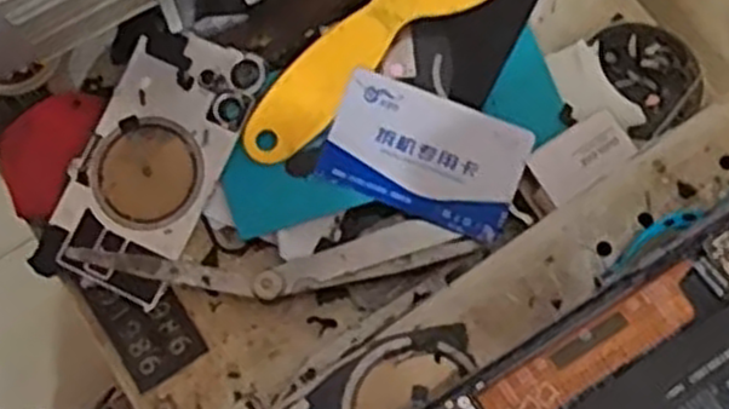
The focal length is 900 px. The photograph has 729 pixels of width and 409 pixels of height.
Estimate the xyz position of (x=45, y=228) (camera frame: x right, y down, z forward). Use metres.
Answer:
(-0.148, 0.011, 0.406)

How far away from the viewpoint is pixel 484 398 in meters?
0.265

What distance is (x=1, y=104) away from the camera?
0.425 metres

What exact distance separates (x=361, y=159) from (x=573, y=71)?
11.1 centimetres

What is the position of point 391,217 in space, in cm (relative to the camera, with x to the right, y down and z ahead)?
(1.2, 0.6, 41.0)

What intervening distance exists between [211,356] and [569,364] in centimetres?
18.5

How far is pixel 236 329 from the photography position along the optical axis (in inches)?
15.87

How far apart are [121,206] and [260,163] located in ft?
0.222

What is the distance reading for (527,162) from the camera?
0.404 meters

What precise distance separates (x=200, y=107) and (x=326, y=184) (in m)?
0.070

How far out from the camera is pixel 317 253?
1.323 ft

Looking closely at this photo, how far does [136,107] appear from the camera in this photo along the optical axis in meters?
0.413

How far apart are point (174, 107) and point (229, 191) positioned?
49 mm

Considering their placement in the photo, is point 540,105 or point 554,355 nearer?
point 554,355

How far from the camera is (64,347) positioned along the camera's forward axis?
1437mm

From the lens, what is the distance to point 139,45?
41.6cm

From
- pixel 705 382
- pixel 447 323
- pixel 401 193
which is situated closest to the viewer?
pixel 705 382

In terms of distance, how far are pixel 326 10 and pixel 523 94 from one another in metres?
0.100

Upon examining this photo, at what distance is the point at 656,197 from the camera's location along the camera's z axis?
13.64 inches

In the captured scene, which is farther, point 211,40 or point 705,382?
point 211,40

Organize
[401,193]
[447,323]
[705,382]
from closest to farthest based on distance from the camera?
[705,382] < [447,323] < [401,193]

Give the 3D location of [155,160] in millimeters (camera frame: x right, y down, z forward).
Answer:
(-97, -21, 410)

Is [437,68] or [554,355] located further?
[437,68]
